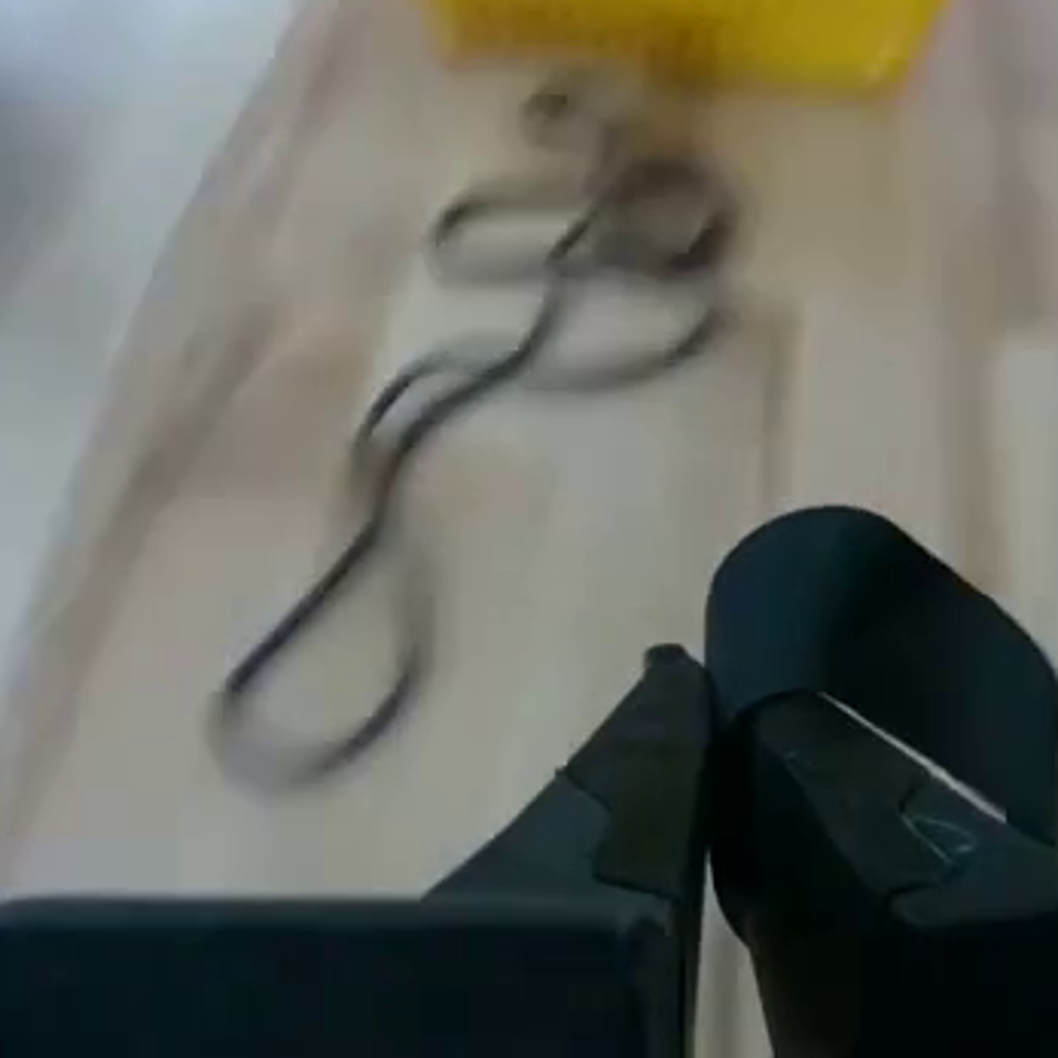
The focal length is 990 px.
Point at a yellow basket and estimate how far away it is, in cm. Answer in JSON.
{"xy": [803, 22], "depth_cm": 23.7}
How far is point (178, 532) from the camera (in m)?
0.192
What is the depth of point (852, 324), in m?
0.217
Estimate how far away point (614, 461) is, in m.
0.199
